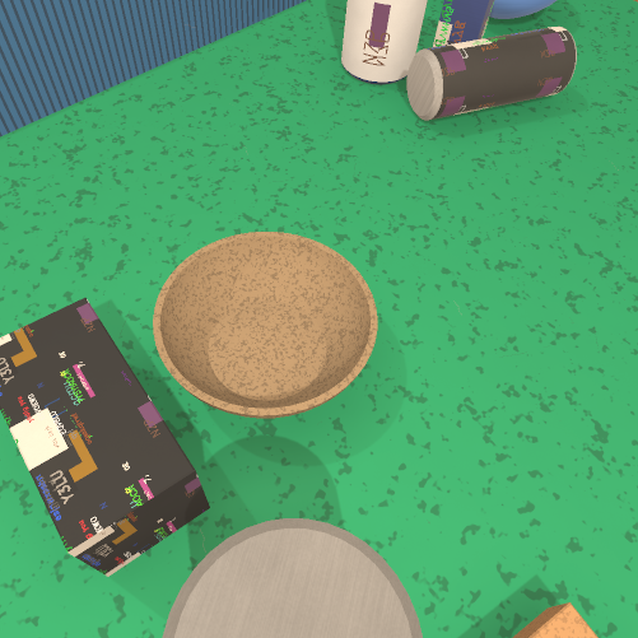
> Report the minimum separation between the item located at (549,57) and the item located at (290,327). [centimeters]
19.0
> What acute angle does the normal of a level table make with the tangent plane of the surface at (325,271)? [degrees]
27
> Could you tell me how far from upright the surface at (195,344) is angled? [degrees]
40
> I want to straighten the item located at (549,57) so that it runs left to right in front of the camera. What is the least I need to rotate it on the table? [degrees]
21
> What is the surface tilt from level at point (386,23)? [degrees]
90
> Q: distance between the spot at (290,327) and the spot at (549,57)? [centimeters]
32.0
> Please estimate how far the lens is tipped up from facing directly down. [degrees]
35
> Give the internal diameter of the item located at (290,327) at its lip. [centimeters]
11.4
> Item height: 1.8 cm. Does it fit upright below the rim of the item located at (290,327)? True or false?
true
